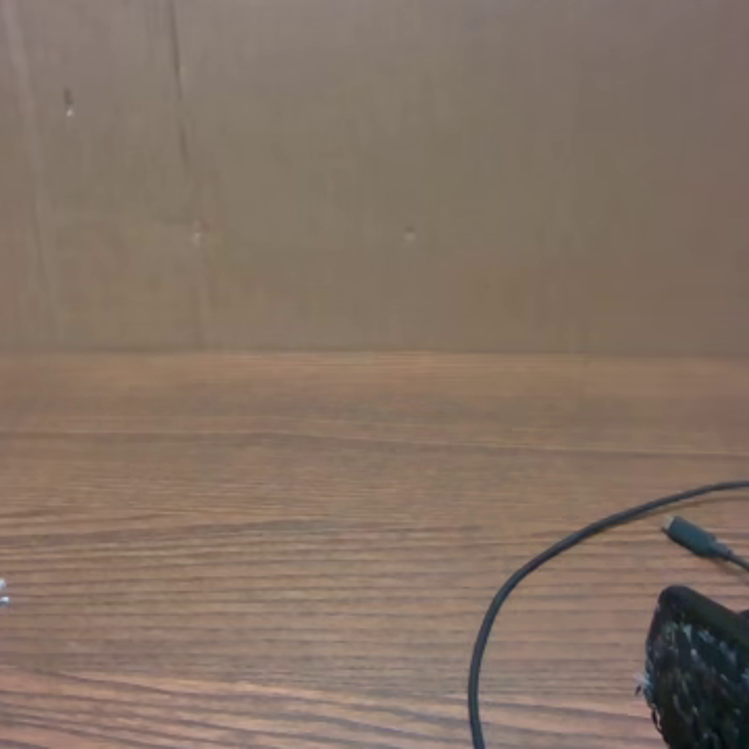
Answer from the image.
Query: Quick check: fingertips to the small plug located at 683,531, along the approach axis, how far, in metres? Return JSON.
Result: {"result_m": 0.241}
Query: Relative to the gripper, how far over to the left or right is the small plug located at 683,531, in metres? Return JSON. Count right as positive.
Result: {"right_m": 0.205}
